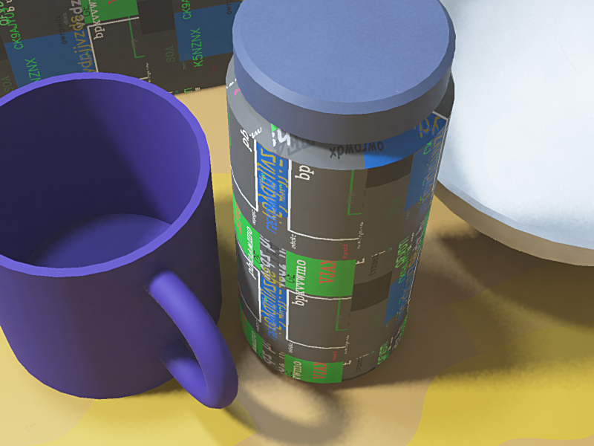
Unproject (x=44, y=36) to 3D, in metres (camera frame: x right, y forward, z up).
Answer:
(-0.102, 0.379, 0.075)

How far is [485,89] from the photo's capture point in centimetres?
42.0

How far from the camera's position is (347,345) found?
0.315m

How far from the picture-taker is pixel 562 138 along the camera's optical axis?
0.409 m

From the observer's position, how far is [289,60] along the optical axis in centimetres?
23.4

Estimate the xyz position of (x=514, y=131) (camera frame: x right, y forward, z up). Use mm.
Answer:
(95, 411, 40)

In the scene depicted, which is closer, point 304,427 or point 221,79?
point 304,427

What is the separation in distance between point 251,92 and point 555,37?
23.2 cm

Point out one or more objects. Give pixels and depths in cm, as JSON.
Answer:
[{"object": "mug", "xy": [102, 205], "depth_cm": 37.6}]

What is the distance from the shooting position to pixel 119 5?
0.377 metres

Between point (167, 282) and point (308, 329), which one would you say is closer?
point (167, 282)

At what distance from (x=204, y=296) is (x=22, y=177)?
80 mm

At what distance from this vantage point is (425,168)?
25.5cm

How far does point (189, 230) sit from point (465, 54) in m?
0.184

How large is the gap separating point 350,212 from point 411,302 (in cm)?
11.8

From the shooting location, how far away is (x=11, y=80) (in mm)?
392

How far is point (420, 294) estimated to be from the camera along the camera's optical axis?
1.200ft

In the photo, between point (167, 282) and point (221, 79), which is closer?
point (167, 282)
